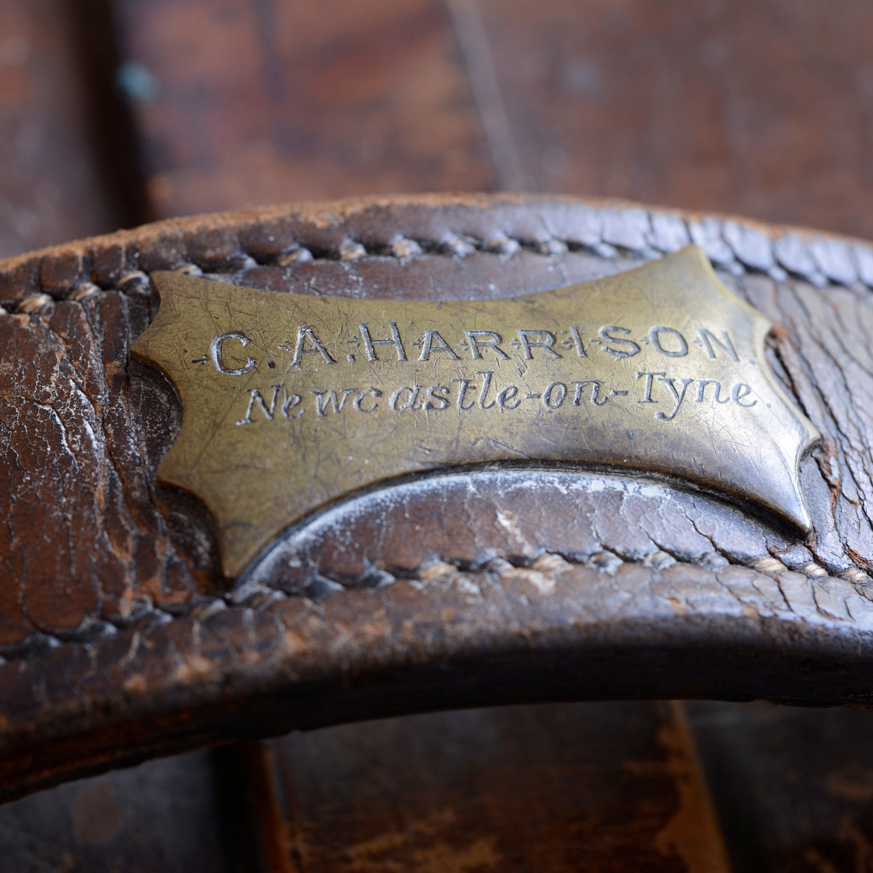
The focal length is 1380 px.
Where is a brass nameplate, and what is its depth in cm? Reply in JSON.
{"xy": [468, 393], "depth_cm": 9.7}
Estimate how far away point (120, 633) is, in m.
0.089
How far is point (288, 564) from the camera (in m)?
0.091
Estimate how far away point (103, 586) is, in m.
0.090
